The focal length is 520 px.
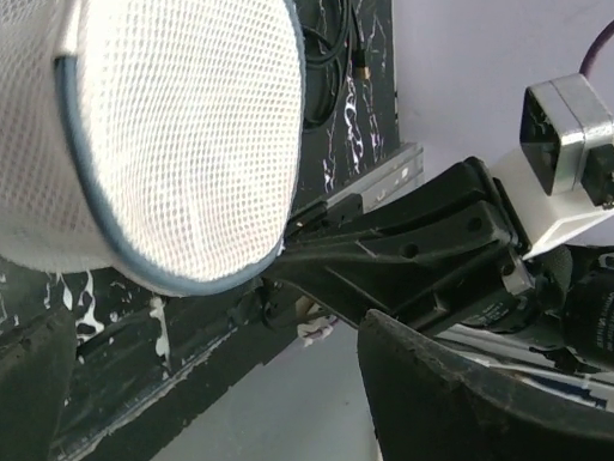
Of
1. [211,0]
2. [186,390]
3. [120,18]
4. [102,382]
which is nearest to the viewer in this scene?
[120,18]

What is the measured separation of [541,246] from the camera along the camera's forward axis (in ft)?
0.89

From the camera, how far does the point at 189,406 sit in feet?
1.42

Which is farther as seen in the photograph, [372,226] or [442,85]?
[442,85]

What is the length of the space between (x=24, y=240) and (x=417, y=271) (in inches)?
7.69

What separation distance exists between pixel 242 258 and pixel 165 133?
0.227ft

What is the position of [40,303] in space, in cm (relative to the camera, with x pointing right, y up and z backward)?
(-16.7, -4.5, -30.0)

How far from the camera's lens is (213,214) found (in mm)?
234

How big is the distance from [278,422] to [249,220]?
1.227 ft

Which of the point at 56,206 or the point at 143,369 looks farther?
the point at 143,369

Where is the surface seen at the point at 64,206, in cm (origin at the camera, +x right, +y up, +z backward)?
(-8.9, 0.9, -17.8)

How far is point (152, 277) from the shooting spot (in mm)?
193

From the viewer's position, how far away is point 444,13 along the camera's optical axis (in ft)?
2.27

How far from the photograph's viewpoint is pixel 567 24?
63.1 centimetres

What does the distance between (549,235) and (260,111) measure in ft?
0.50

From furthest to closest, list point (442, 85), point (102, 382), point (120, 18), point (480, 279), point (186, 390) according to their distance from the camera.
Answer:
point (442, 85)
point (186, 390)
point (102, 382)
point (480, 279)
point (120, 18)

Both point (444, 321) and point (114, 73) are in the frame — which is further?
point (444, 321)

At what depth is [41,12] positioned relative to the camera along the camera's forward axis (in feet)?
0.55

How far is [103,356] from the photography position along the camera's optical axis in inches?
13.76

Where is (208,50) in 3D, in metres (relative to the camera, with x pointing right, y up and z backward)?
(-0.044, 0.079, -0.227)

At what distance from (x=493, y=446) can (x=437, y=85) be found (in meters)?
0.70

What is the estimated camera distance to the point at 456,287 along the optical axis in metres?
0.28

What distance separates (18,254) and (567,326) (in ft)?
0.96
